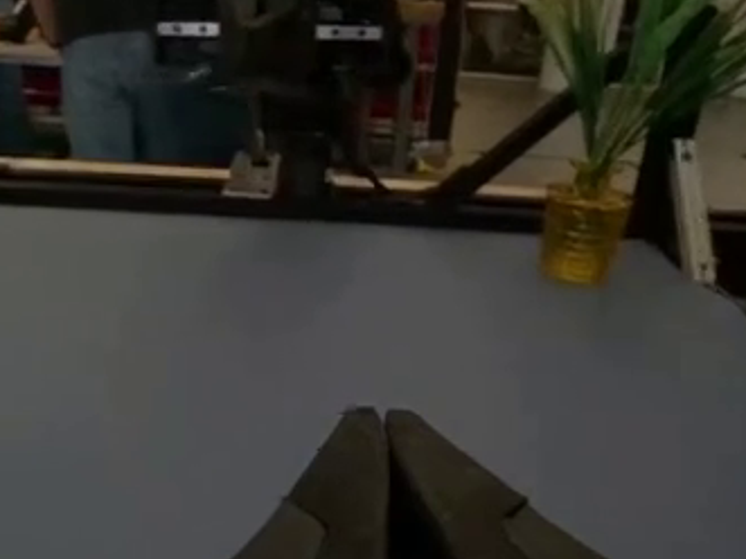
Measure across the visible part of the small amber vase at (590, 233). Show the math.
Actual size ≈ 6.7 cm
Endpoints: (545, 231), (624, 235)
Size in pixels = sqrt((624 - 545)^2 + (235 - 231)^2) = 79 px
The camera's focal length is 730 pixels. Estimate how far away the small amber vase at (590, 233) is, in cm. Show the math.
Distance from the camera = focal length * actual size / size in pixels = 730 * 6.7 / 79 = 61.9 cm
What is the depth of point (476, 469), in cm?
8.4
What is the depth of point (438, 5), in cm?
286.8
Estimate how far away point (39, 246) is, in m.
0.639
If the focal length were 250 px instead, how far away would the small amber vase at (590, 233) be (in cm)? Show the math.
Distance from the camera = focal length * actual size / size in pixels = 250 * 6.7 / 79 = 21.2 cm
